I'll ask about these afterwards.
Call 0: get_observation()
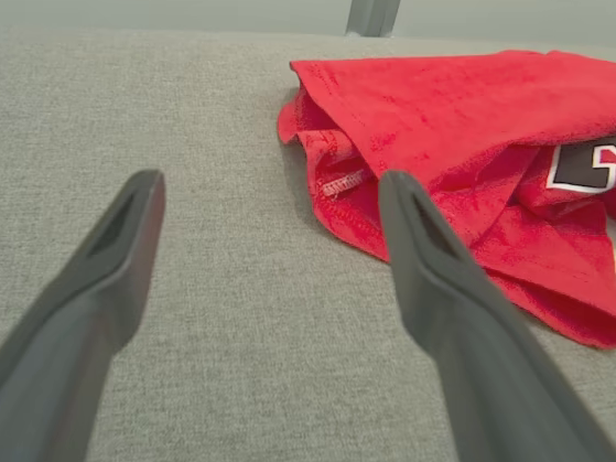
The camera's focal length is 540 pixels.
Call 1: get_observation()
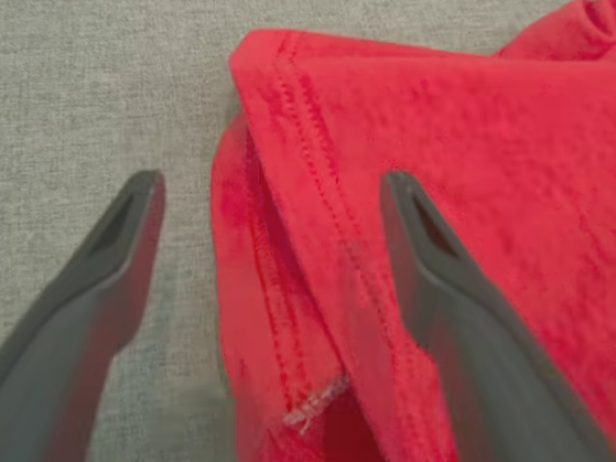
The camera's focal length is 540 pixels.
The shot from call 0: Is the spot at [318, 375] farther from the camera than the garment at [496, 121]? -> Nope
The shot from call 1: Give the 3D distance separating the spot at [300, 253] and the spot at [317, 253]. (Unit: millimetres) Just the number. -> 4
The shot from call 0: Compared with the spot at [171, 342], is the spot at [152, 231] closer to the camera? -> Yep
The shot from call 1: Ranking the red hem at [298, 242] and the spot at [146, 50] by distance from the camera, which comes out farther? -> spot at [146, 50]
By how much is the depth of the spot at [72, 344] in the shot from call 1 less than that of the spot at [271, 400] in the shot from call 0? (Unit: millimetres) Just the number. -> 136
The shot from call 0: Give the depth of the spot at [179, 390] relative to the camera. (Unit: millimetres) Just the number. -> 199
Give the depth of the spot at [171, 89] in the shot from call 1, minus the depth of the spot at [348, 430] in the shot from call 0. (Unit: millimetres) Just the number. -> -29
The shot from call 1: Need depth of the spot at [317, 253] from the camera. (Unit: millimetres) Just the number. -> 135
